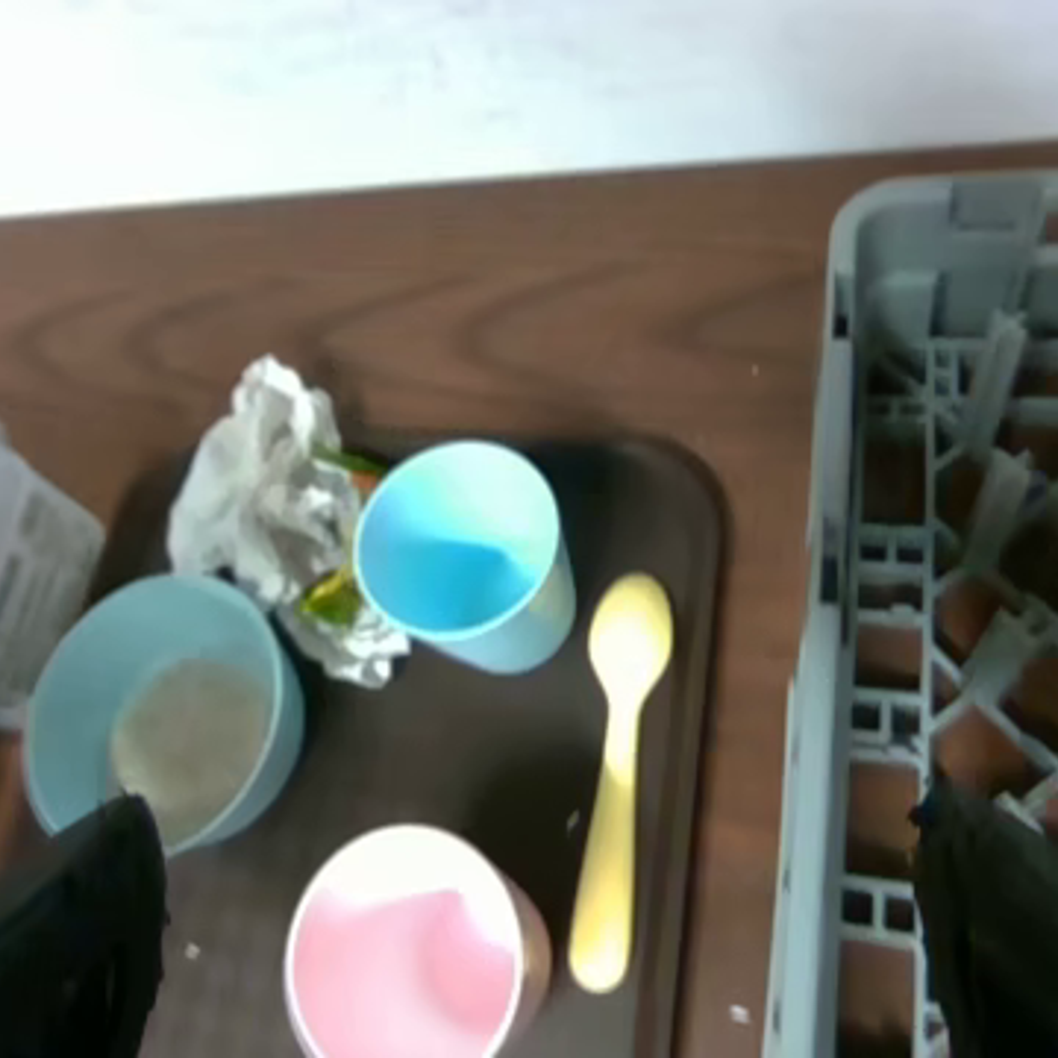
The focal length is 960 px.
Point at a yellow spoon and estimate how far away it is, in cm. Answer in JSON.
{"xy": [630, 636], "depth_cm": 39.2}
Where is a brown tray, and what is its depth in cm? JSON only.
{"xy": [459, 750], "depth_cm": 39.8}
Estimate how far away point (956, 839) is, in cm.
8.4
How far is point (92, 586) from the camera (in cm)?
47.6
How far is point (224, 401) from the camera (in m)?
0.516
